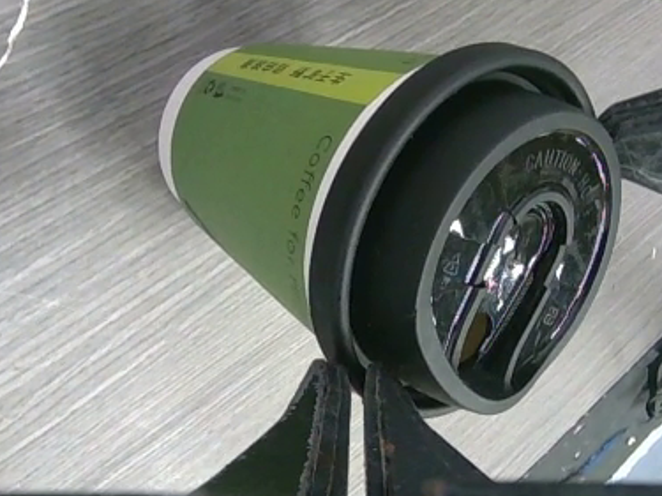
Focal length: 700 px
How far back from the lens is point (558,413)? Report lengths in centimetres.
46 centimetres

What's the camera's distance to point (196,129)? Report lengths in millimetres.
195 millimetres

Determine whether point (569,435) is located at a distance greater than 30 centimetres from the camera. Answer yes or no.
yes

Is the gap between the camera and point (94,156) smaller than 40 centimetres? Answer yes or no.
yes

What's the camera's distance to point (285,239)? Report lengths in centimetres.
15 centimetres

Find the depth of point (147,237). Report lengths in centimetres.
23 centimetres

